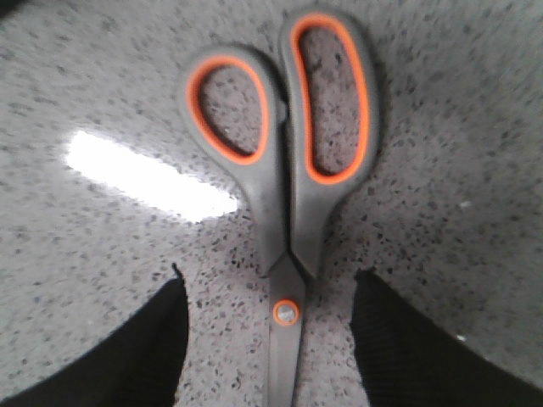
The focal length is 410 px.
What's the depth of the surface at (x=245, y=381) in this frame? Approx. 18.5 centimeters
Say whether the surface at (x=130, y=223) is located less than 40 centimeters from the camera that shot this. Yes
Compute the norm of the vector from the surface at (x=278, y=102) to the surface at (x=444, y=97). Approx. 6.6 centimeters
